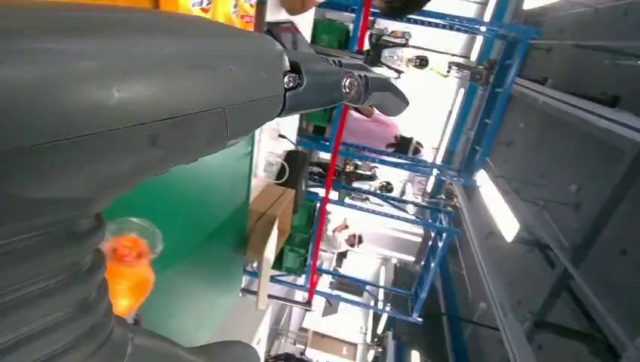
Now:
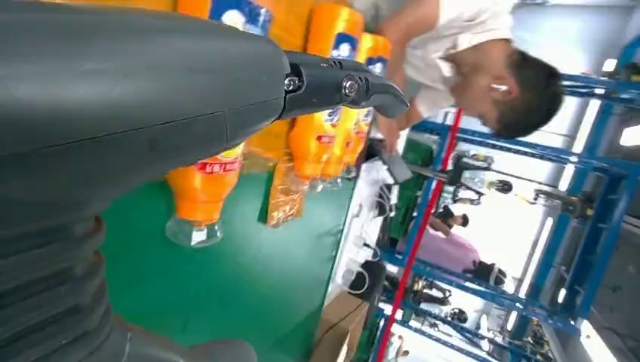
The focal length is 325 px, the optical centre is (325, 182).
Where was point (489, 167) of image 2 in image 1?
[407, 43]
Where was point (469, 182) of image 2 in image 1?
[388, 61]
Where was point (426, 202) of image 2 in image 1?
hidden
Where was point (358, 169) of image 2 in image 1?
hidden
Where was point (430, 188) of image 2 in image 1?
hidden
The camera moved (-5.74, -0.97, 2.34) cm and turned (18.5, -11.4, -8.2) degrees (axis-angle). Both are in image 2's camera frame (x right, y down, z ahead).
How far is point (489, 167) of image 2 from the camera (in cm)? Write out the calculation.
In image 1: (407, 43)
Lens distortion: small
Corrected for the turn = (407, 43) rotated by (-18.5, 11.4, 8.2) degrees = (483, 167)
Parallax in x = 483 - 489 = -6 px, too small to triangulate
Depth: about 346.8 cm
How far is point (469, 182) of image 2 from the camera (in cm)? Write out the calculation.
In image 1: (388, 61)
Lens distortion: small
Corrected for the turn = (388, 61) rotated by (-18.5, 11.4, 8.2) degrees = (462, 182)
Parallax in x = 462 - 469 = -7 px, too small to triangulate
Depth: about 347.5 cm
